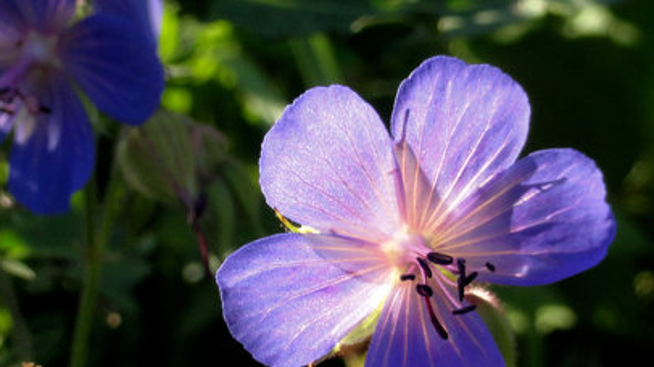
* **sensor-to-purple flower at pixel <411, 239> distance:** 18 centimetres.
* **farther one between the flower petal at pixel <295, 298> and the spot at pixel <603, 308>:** The spot at pixel <603, 308>.
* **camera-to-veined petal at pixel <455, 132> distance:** 17 centimetres.
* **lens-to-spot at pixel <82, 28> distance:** 21 centimetres.
